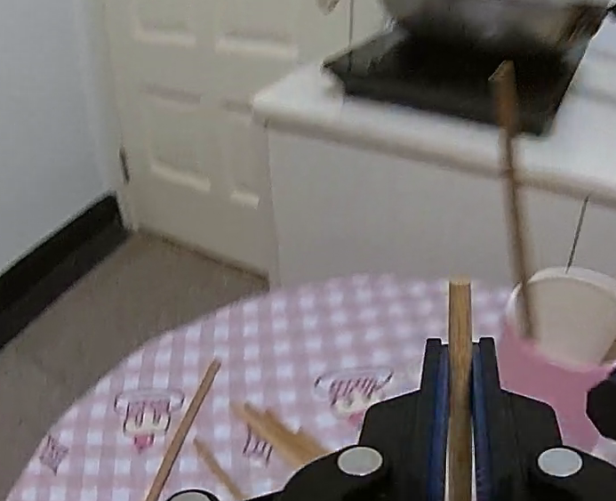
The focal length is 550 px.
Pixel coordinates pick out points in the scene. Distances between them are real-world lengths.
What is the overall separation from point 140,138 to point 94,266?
1.413 feet

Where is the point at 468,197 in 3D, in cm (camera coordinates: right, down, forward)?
(16.7, -5.6, 55.5)

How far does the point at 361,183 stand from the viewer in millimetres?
619

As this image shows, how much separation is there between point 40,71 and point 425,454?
1652 millimetres

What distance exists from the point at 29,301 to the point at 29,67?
0.673m

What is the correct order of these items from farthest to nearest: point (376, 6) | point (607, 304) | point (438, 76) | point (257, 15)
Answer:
point (257, 15) → point (376, 6) → point (438, 76) → point (607, 304)

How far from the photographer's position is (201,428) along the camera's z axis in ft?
1.200

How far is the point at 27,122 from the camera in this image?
4.711ft

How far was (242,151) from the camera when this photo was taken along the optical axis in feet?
4.630

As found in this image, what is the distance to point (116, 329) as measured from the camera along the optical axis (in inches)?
57.51

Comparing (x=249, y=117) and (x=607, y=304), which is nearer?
(x=607, y=304)

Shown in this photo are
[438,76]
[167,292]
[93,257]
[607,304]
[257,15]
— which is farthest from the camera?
[93,257]

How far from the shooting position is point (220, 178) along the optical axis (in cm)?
151.1

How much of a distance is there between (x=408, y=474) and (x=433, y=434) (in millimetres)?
10

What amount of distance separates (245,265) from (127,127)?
55.9 cm

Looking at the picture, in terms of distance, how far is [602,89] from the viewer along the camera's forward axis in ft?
2.229

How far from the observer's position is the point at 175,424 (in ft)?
1.211

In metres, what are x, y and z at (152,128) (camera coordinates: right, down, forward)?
(-0.472, -0.343, 1.554)

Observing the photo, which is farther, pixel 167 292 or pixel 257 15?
pixel 167 292

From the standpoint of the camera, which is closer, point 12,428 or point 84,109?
point 12,428

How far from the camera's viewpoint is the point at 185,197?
5.358ft

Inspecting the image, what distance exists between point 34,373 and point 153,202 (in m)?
0.669

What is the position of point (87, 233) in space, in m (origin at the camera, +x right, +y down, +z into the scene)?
(-0.753, -0.046, 1.752)
